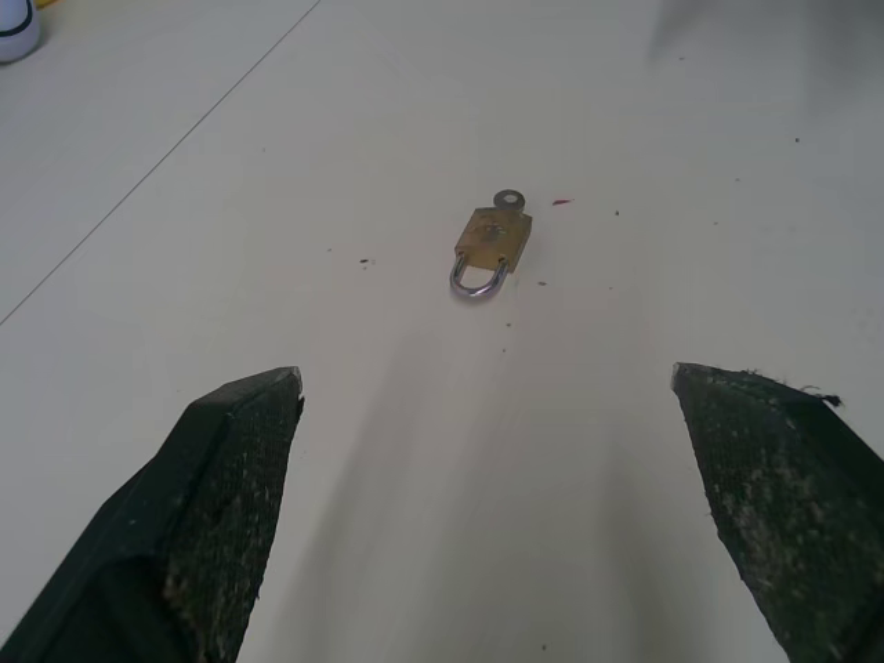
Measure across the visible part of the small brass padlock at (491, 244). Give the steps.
Actual size ≈ 2.3 cm
Opposite edges: (464, 231), (519, 258)
Apparent size = √((519 - 464)² + (258 - 231)²) = 61 px
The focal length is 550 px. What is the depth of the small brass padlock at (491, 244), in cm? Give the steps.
Depth = focal length · actual size / apparent size = 550 · 2.3 / 61 = 20.7 cm
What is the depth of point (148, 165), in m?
0.299
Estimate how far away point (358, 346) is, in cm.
19.8
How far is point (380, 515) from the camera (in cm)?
16.0
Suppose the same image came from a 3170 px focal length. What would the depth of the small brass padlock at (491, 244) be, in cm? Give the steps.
Depth = focal length · actual size / apparent size = 3170 · 2.3 / 61 = 119.5 cm
